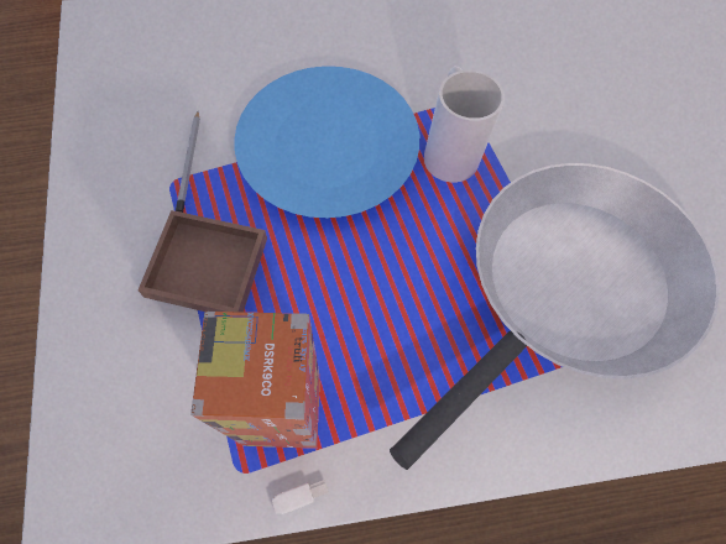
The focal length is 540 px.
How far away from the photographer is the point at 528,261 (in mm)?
606

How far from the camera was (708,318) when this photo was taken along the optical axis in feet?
1.790

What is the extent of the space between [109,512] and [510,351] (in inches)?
16.01

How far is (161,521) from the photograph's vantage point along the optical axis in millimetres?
490

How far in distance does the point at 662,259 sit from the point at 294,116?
1.497 feet

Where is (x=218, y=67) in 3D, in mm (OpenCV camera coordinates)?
(-196, -277, 709)

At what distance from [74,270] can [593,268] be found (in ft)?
1.892

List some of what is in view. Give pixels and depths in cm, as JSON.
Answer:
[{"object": "pencil", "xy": [188, 163], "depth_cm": 63.6}, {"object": "box", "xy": [259, 378], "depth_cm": 34.6}, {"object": "plate", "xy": [327, 141], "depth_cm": 66.1}, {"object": "pan", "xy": [583, 283], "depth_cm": 59.7}]

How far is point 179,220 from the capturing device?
23.74 inches

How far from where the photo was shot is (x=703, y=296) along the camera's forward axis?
563mm

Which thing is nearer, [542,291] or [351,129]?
[542,291]

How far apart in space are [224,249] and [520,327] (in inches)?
13.11

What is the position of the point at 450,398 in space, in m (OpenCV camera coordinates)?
(0.077, 0.113, 0.485)

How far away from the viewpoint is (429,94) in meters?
0.701

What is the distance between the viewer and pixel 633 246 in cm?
61.8

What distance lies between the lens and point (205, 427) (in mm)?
525
